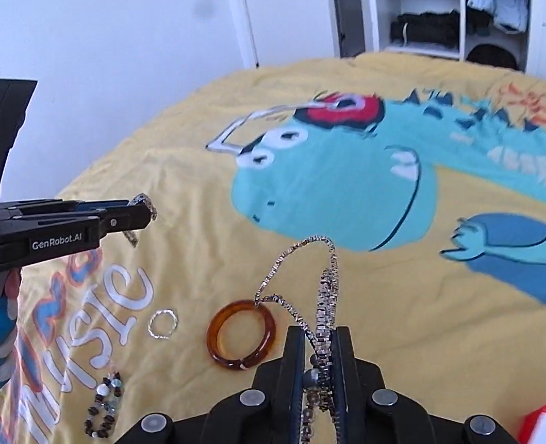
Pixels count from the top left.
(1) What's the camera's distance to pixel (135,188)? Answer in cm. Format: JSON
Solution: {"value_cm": 58.1}
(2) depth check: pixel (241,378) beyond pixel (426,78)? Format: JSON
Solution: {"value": false}
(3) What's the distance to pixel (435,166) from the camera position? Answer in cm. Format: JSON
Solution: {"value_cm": 43.2}
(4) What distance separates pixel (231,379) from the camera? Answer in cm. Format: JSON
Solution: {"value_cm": 27.5}
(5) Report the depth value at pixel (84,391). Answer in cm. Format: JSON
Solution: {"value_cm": 28.1}
